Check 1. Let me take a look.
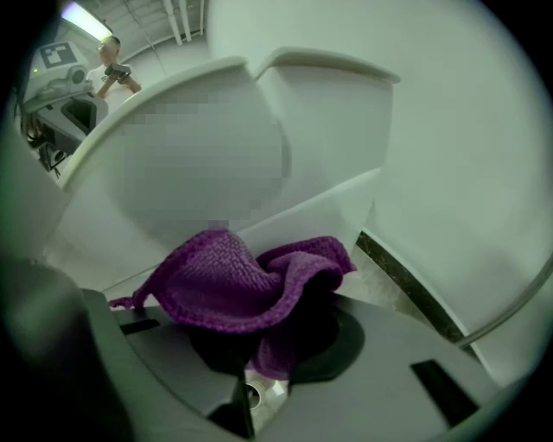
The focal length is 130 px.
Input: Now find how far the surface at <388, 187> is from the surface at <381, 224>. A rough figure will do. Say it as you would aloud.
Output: five inches
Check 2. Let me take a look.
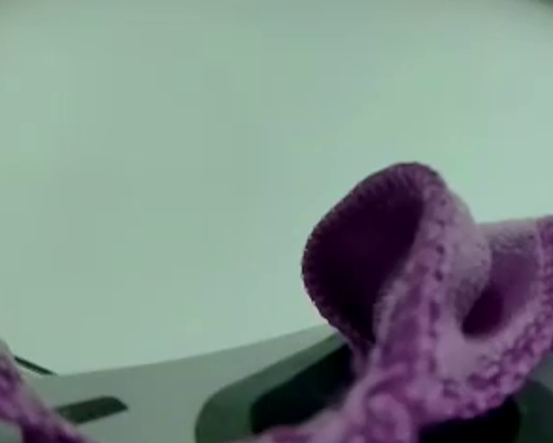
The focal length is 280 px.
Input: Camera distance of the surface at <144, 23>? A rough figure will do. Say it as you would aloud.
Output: thirty-six inches
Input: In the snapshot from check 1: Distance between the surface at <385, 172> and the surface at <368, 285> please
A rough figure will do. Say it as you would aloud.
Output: fifteen inches
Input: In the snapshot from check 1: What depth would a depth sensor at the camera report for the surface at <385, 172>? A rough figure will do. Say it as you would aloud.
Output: eleven inches
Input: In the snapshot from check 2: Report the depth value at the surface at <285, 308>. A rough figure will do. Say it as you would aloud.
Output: twenty-eight inches
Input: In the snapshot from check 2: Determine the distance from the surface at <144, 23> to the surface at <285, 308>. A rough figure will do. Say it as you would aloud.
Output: forty-one inches
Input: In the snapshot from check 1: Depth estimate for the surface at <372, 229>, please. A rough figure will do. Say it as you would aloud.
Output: sixteen inches
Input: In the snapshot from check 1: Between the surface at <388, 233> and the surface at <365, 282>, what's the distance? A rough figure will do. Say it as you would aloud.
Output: eight inches
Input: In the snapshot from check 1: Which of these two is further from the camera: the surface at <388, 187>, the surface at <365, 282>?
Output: the surface at <365, 282>
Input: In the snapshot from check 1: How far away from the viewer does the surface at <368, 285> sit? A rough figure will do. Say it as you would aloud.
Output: sixteen inches
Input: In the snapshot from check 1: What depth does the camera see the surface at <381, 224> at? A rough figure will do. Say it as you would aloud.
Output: fourteen inches
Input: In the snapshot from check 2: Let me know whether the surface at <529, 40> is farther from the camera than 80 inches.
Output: no
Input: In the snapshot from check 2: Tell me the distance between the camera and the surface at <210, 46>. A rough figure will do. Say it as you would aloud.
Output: thirty-five inches
